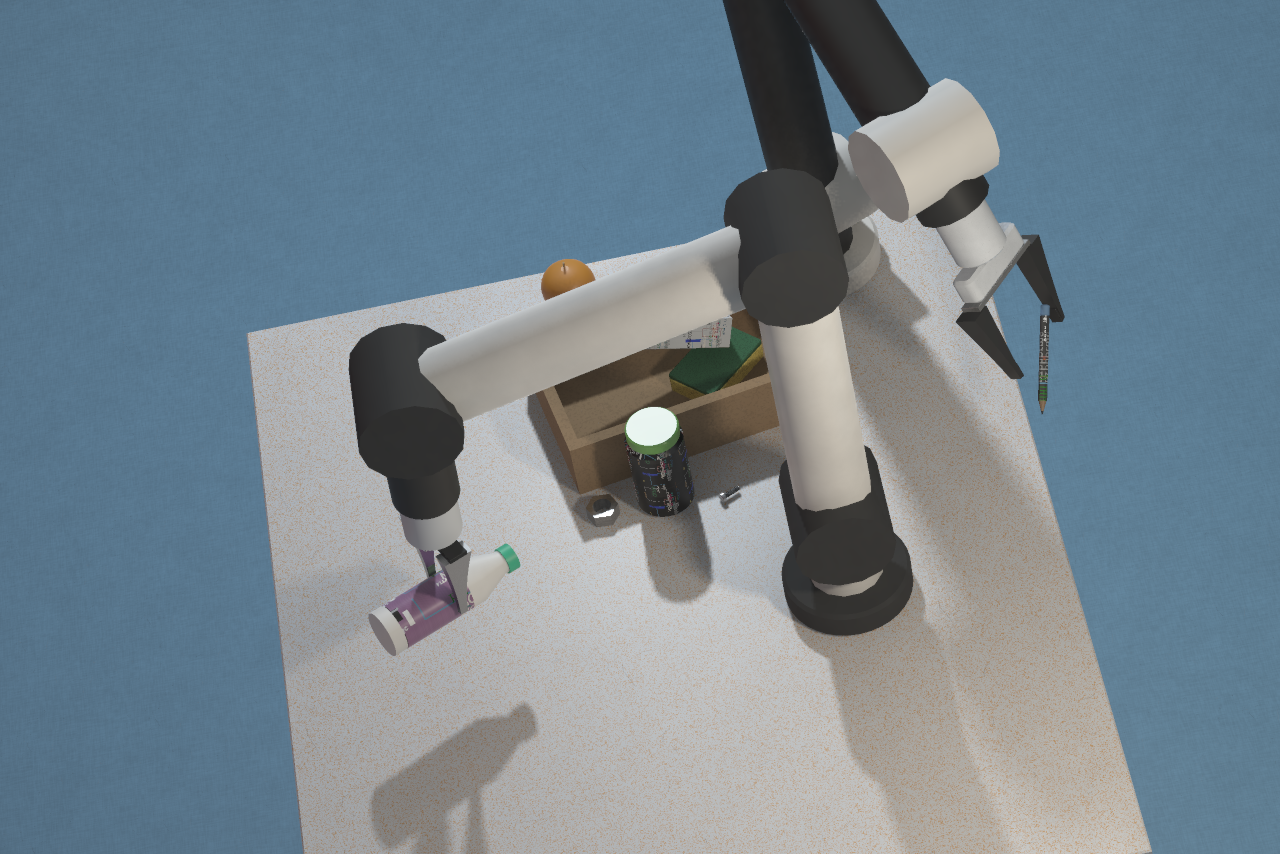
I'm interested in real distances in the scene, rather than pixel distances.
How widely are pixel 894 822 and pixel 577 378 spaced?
0.74 m

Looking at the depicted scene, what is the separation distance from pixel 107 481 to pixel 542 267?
2.350ft

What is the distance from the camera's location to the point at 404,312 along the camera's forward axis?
476.5cm

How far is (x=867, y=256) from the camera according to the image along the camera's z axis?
15.325 ft

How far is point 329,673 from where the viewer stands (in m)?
4.42

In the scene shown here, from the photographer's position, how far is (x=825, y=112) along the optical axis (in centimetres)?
455.9

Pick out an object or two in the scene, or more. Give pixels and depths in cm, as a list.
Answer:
- nut (602,504): 451.4 cm
- pencil (1043,356): 430.2 cm

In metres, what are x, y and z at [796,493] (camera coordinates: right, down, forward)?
(0.165, 0.070, 4.251)

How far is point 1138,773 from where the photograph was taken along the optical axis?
205.77 inches

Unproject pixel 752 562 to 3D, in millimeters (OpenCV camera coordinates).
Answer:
(124, 149, 4437)

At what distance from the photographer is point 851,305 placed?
4.67 metres

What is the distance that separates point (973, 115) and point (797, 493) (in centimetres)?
44.1

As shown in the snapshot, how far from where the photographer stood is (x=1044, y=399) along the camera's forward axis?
4300 mm

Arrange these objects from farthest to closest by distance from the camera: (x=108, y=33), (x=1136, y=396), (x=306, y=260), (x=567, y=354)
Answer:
(x=108, y=33), (x=306, y=260), (x=1136, y=396), (x=567, y=354)

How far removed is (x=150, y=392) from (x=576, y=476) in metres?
1.56

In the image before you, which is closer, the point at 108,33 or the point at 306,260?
the point at 306,260

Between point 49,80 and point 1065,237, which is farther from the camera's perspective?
point 49,80

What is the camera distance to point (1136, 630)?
5.38m
